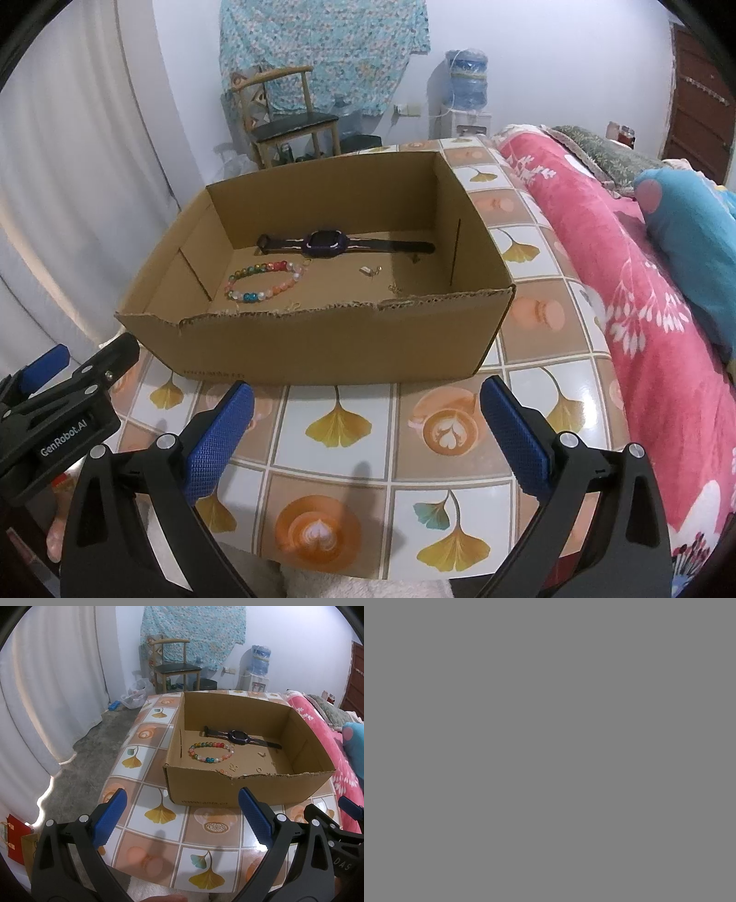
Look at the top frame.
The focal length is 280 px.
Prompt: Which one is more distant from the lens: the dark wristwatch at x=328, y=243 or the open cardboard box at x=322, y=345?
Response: the dark wristwatch

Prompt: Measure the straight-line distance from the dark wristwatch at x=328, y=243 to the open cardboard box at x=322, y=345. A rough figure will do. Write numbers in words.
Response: nineteen centimetres

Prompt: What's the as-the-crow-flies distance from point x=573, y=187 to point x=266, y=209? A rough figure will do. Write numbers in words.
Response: forty-nine centimetres

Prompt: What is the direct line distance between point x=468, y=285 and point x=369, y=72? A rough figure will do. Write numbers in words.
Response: one hundred seventy-nine centimetres

